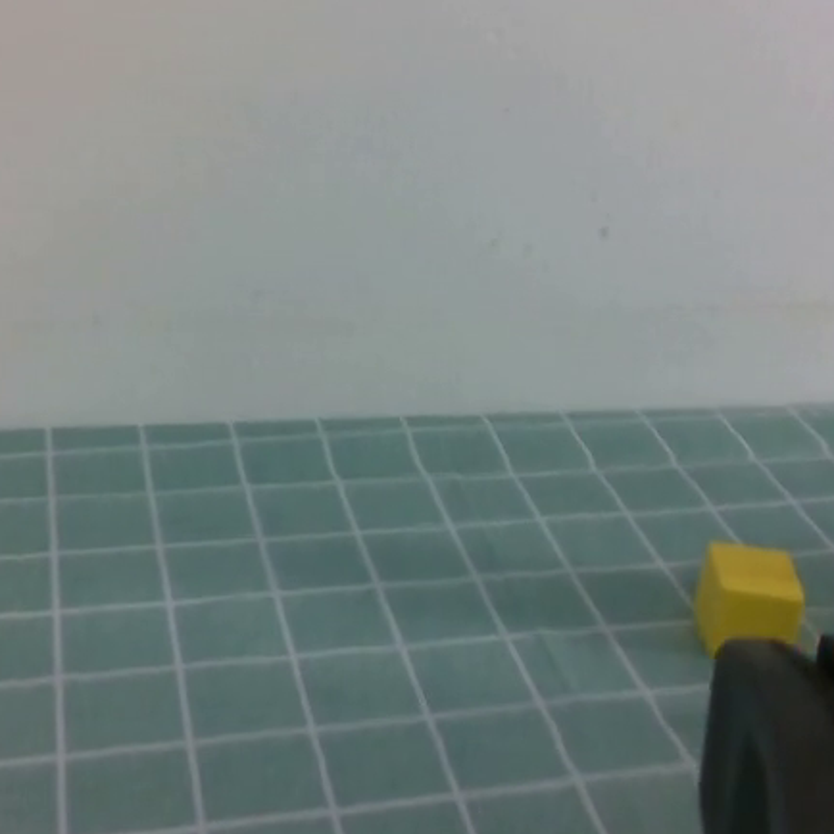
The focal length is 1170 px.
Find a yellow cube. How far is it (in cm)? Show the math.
Pixel: (750, 596)
Edge pixels: (694, 598), (804, 598)
Span in pixels = 804 - 694 = 110 px
True span ≈ 5.0 cm
Depth = focal length × true span / span in pixels = 1170 × 5.0 / 110 = 53.2 cm
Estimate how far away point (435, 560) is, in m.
0.571
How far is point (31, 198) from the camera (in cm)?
57.2
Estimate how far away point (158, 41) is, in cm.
54.5
